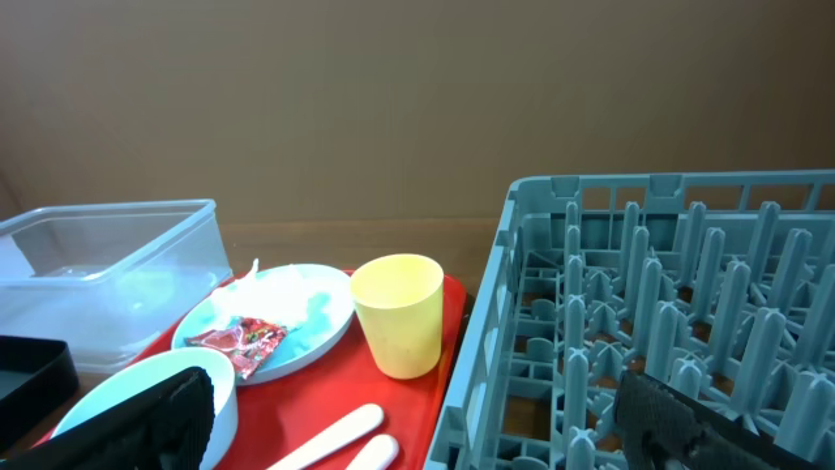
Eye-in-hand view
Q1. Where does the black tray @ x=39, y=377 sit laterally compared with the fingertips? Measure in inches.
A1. It's 12.7 inches left.

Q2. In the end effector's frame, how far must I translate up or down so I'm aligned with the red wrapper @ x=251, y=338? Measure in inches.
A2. Go 6.8 inches down.

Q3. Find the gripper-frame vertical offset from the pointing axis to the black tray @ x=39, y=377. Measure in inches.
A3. Move 7.5 inches down.

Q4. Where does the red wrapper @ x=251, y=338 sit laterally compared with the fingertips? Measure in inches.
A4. It's 5.8 inches left.

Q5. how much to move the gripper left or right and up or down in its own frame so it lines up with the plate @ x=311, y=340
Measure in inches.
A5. The gripper should go 3.9 inches left and 7.5 inches down.

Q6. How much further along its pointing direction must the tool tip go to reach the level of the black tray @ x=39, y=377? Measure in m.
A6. Approx. 0.201 metres.

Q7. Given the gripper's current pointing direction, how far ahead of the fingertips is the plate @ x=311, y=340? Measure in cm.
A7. Around 25.6 centimetres forward.

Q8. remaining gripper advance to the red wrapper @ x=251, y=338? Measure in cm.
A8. That'd be 23.4 centimetres.

